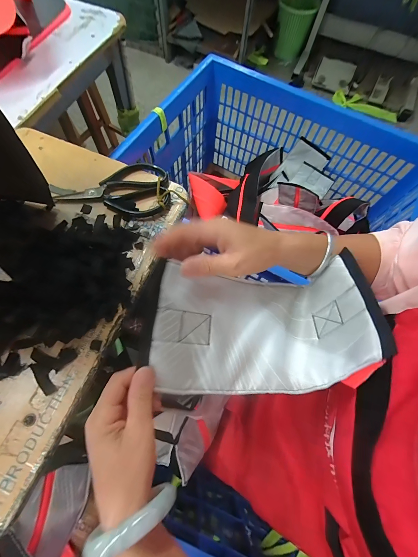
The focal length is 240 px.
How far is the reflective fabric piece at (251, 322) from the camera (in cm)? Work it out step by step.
Edges: (139, 349), (392, 336)
Physical span: about 27.1 cm
Span in pixels = sqrt((392 - 139)^2 + (349 - 336)^2) = 253 px
Distance from the camera = focal length * physical span / span in pixels = 240 * 27.1 / 253 = 25.7 cm
